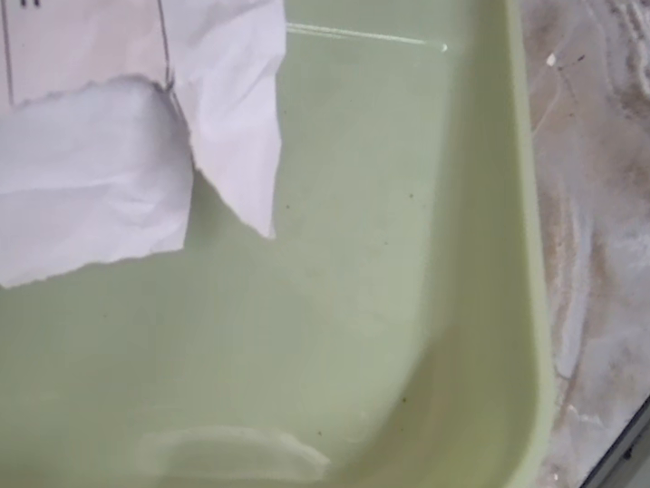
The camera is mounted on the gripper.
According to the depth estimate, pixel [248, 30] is 10.7cm from the camera.
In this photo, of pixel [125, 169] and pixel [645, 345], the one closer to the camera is pixel [125, 169].
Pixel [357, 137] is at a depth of 14.1cm.
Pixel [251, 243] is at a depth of 12.7cm.
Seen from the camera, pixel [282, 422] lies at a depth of 11.9cm.
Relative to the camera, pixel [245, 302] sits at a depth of 12.4cm.
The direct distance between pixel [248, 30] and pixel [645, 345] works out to 11.7cm.
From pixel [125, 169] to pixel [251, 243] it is 3.0cm.
